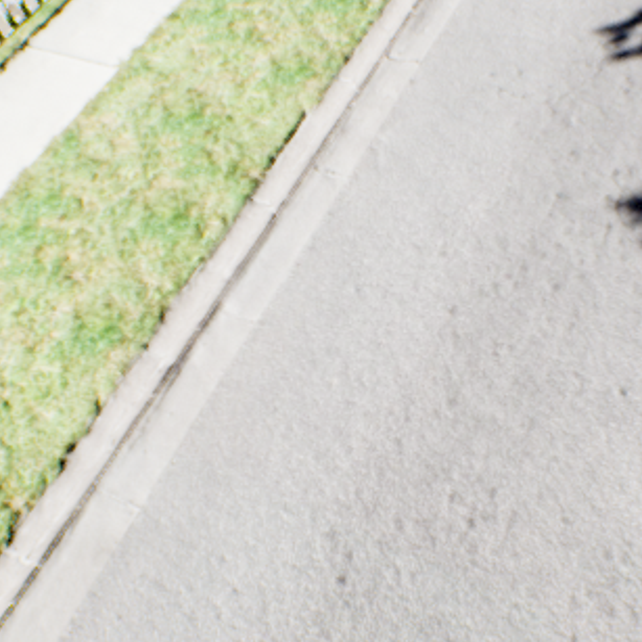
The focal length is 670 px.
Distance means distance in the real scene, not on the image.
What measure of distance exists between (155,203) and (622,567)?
12.8ft

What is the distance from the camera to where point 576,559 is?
324 cm

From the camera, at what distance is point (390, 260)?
451 centimetres

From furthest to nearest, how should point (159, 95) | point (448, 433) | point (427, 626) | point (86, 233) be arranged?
point (159, 95) → point (86, 233) → point (448, 433) → point (427, 626)

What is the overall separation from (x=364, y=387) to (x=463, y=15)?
3639mm

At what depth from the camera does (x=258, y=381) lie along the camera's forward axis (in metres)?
4.23

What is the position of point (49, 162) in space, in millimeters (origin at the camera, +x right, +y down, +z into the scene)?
(-2109, -1250, 5603)

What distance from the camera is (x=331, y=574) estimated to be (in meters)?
3.49

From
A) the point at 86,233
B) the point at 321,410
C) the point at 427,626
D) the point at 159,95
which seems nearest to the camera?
the point at 427,626

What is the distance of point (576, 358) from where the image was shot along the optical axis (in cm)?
382

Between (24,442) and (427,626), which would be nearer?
(427,626)

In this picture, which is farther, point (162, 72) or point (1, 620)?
point (162, 72)

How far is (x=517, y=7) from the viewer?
5.68 m

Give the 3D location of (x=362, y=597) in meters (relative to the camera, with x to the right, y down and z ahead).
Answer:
(0.23, 1.42, 3.39)

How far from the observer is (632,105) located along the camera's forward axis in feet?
15.7

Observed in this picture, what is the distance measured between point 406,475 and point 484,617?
84 centimetres

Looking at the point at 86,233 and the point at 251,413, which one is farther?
the point at 86,233

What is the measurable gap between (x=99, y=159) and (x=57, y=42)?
5.86ft

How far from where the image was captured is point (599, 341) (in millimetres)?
3841

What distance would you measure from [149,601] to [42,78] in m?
4.71

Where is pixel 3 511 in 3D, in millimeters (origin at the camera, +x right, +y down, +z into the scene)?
(-1776, 1089, 3998)

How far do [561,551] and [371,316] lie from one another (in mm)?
1814

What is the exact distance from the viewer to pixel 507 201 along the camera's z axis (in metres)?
4.56
